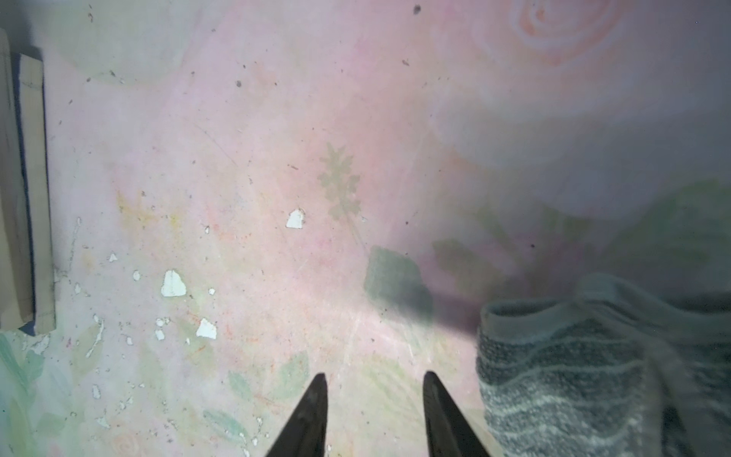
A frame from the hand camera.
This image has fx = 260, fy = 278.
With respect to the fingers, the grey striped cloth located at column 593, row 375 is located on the right.
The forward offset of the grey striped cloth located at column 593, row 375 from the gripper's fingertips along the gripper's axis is 0.6 centimetres.
